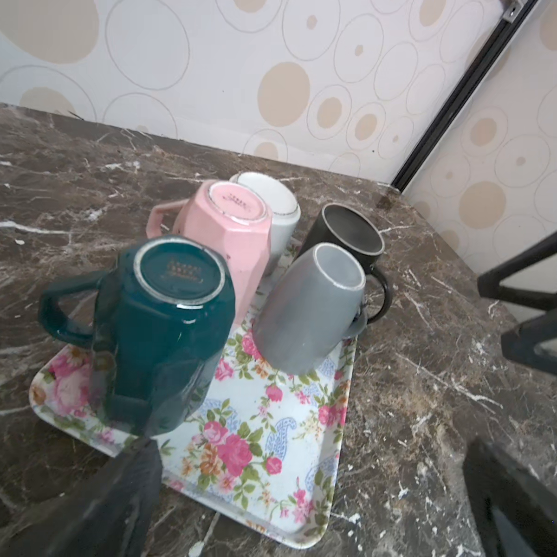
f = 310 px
<question>Would a sideways shift to the camera's right take the gripper toward or away from the green handle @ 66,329?
A: toward
B: away from</question>
<answer>B</answer>
<question>After a horizontal flip of this frame, like a selfie preview, where would the green handle appear: left or right?
A: left
B: right</question>
<answer>B</answer>
<question>Camera's view: is rightward or leftward the way to push the black mug @ 341,227 so it ends up touching the pink cup @ 223,217?
A: rightward
B: leftward</question>
<answer>B</answer>
<question>Which way would you flick the teal mug @ 155,337, left or right from the camera's view, to shrink its gap to the black mug @ 341,227?
A: right
B: left</question>
<answer>A</answer>
<question>Would the white cup @ 279,198 take up more of the picture if it were relocated to the green handle's position?
A: no
B: yes</question>
<answer>B</answer>
<question>If two balls were rolled at equal speed straight from the camera, one to the white cup @ 279,198 and one to the teal mug @ 155,337, which object would be hit later, the teal mug @ 155,337 or the white cup @ 279,198?
A: the teal mug
B: the white cup</question>
<answer>B</answer>
